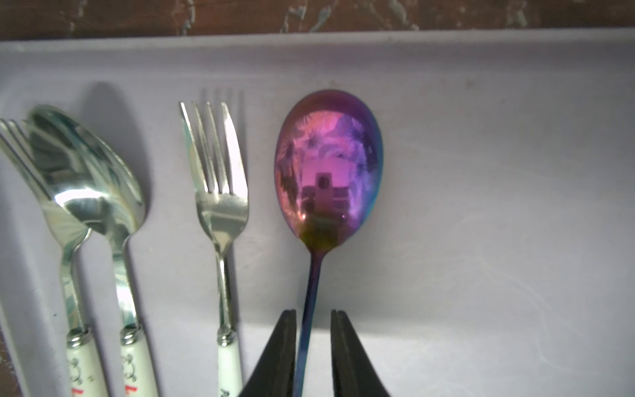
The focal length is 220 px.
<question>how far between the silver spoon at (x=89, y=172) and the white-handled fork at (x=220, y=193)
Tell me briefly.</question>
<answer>~46 mm</answer>
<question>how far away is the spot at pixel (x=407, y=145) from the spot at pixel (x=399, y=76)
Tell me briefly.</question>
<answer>Close to 24 mm.</answer>
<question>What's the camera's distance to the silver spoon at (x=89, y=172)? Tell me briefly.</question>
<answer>Estimated at 83 mm.</answer>
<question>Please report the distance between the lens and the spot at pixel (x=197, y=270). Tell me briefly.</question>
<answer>Approximately 106 mm.</answer>
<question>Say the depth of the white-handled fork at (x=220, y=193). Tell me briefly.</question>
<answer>About 97 mm from the camera.</answer>
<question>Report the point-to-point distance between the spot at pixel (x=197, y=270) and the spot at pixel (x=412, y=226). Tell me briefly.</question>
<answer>100 mm or so.</answer>
